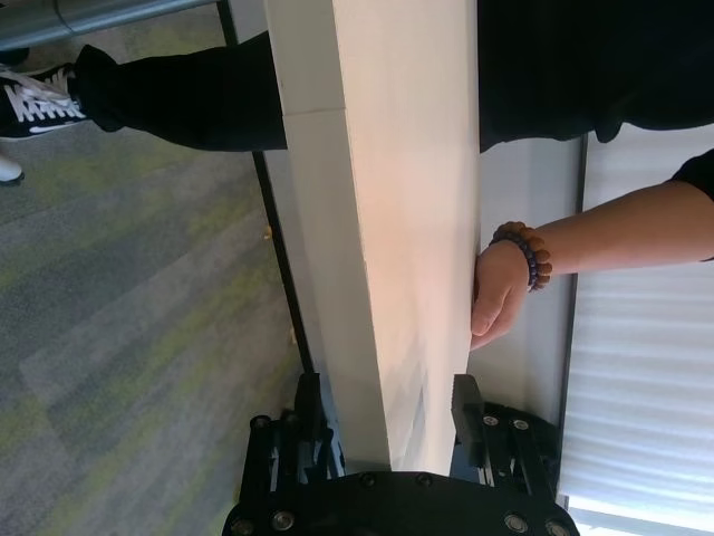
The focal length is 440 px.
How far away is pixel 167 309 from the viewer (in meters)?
1.10

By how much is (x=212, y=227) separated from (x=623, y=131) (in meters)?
1.12

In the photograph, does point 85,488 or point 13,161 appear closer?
point 13,161

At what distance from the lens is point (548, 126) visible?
549 millimetres

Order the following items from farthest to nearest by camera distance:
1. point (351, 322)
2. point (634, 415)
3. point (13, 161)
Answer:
1. point (634, 415)
2. point (13, 161)
3. point (351, 322)

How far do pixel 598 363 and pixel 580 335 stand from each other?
12.1 cm

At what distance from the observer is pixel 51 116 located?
742mm

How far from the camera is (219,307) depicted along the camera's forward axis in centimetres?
129.6

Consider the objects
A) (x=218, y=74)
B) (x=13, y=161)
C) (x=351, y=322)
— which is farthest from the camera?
(x=13, y=161)

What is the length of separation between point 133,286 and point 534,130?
0.89 m

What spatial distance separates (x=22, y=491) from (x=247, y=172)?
0.99 m

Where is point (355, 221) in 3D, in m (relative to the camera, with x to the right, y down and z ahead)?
(0.000, -0.012, 0.105)

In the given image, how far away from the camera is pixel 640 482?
5.182ft

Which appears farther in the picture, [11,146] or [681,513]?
[681,513]

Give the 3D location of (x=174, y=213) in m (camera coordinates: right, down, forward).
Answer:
(-0.466, -0.145, 1.122)

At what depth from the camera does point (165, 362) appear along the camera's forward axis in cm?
110.0

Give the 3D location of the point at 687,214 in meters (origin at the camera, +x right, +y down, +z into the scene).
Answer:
(0.309, -0.052, 0.407)

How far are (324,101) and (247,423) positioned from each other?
1492 mm

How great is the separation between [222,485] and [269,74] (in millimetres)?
1196

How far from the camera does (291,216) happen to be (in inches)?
59.79

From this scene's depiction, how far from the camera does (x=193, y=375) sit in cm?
119.7

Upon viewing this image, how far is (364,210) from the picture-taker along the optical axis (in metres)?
0.11

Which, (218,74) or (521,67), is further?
(218,74)
